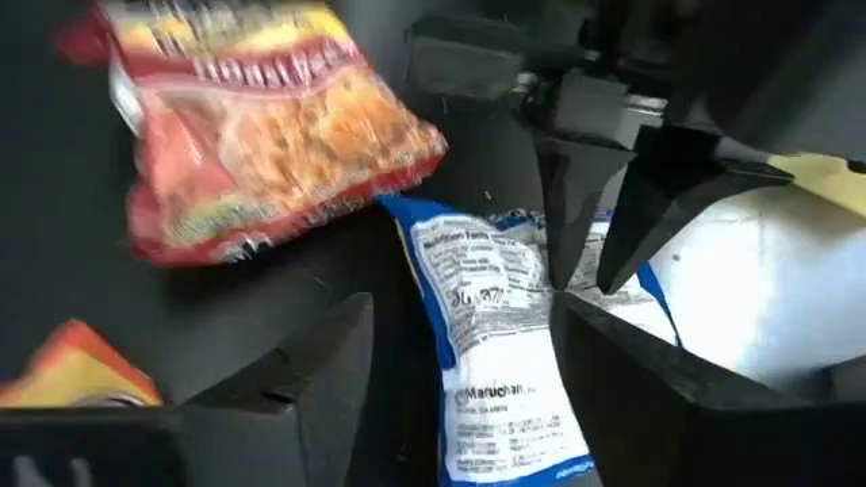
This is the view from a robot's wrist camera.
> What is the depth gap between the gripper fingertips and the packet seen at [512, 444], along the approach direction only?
0.012 metres
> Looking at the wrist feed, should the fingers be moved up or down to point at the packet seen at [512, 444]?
down
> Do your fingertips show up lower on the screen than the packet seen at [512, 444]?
no
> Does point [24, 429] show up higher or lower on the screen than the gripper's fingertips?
lower
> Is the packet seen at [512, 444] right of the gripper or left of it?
right
